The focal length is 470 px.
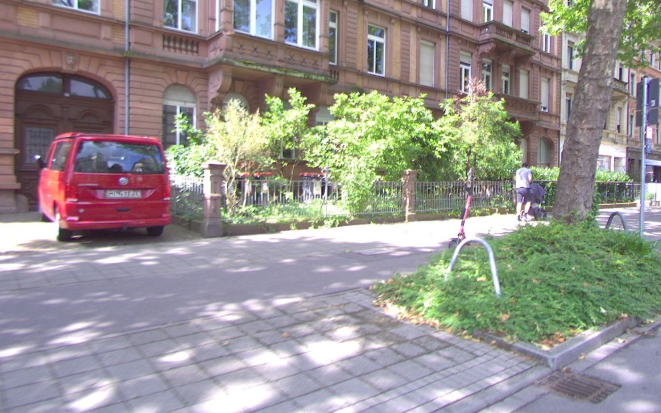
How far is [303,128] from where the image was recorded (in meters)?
15.6

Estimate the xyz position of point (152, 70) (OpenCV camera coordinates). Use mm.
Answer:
(-5452, -4031, 14710)

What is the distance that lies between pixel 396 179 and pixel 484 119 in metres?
4.60

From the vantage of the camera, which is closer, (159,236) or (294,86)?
(159,236)

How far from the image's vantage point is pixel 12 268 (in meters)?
6.60

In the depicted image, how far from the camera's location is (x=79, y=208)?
8502mm

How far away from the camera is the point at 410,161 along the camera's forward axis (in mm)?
15792

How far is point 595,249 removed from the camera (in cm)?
578

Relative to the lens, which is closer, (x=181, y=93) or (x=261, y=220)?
(x=261, y=220)

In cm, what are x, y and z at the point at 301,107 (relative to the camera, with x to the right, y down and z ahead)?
(-91, -304, 1497)

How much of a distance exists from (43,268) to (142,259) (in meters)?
1.24

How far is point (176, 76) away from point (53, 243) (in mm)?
7975

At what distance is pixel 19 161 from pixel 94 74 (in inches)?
123

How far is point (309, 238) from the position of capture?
31.5ft

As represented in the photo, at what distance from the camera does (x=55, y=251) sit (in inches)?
310

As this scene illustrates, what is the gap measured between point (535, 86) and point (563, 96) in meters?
3.91

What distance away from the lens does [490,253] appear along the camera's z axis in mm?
6154

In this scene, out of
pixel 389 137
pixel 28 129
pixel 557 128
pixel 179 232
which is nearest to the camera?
pixel 179 232

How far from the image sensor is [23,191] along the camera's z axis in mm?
13753

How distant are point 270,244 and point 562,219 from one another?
16.9ft

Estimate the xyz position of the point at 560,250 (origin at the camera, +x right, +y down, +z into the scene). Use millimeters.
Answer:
(2989, 549, 5913)

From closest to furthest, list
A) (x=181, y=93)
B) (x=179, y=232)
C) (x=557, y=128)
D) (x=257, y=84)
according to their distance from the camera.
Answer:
(x=179, y=232) → (x=181, y=93) → (x=257, y=84) → (x=557, y=128)

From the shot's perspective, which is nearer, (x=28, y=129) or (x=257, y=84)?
(x=28, y=129)
